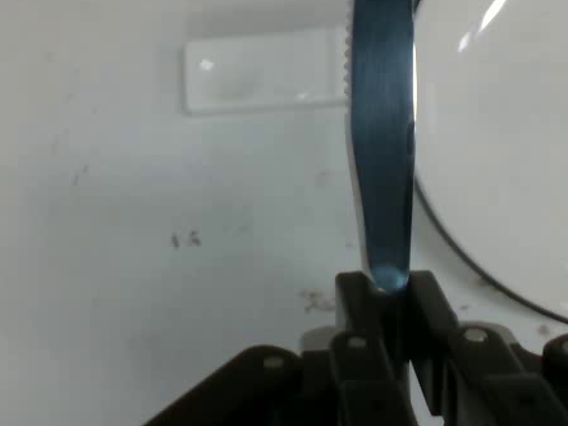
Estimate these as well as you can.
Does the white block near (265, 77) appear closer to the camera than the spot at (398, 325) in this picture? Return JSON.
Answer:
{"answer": false}
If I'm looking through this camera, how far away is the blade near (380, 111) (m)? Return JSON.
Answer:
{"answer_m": 0.178}
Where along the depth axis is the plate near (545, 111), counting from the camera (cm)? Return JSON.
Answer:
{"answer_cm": 31.3}
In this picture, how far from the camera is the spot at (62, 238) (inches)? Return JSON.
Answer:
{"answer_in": 14.3}
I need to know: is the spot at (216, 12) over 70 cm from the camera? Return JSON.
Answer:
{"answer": false}
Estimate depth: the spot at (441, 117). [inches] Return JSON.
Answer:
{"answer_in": 12.2}
